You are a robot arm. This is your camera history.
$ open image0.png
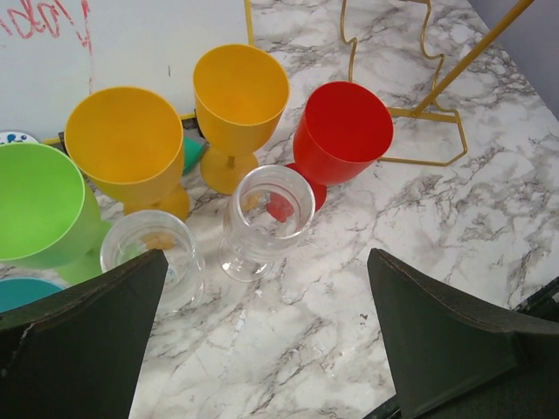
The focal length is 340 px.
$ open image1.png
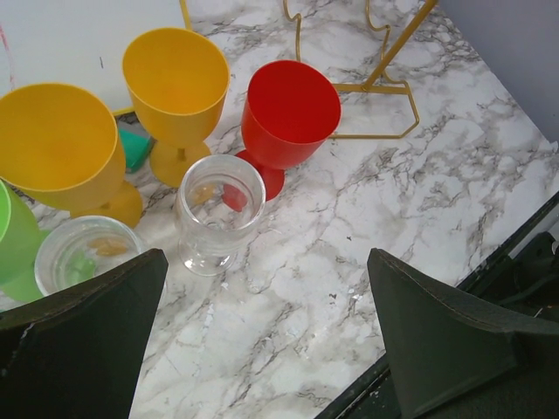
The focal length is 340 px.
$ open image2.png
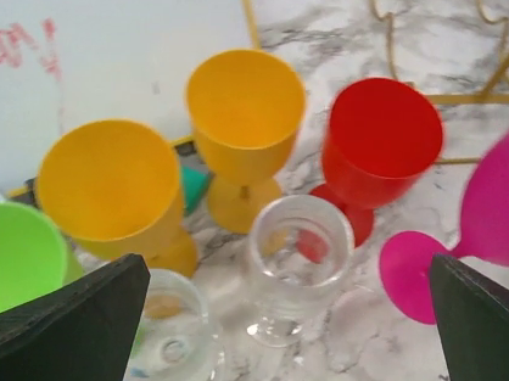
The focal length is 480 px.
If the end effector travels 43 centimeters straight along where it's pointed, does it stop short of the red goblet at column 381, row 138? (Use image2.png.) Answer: no
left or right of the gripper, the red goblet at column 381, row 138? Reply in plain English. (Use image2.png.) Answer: Pretty sure it's right.
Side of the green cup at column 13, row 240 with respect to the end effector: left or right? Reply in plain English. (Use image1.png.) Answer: Pretty sure it's left.
